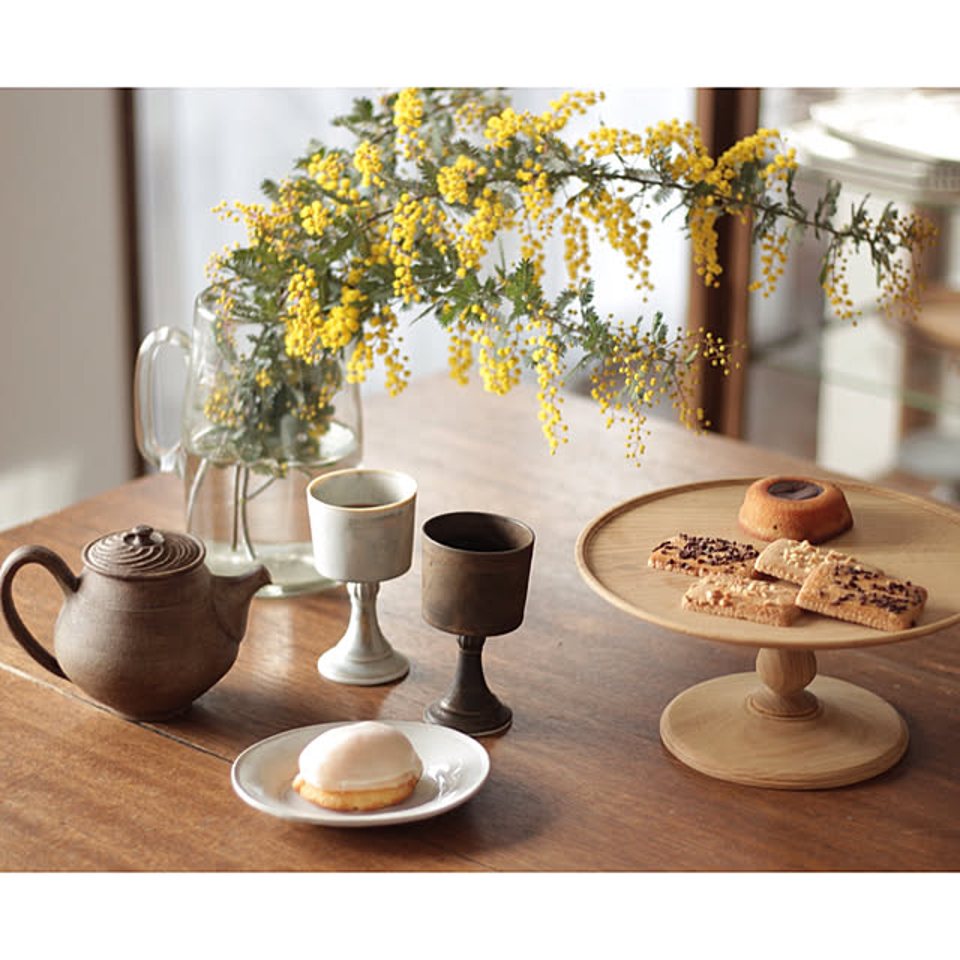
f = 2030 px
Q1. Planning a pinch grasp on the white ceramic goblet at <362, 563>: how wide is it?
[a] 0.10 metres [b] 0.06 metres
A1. b

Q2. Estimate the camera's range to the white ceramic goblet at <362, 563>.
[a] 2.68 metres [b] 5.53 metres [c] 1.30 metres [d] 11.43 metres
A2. c

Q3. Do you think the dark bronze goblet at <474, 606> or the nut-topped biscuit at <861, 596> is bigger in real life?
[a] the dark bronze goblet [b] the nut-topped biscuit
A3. a

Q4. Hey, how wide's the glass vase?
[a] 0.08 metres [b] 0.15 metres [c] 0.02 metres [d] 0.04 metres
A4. b

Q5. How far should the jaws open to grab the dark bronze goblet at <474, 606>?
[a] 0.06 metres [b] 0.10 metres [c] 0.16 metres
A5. a

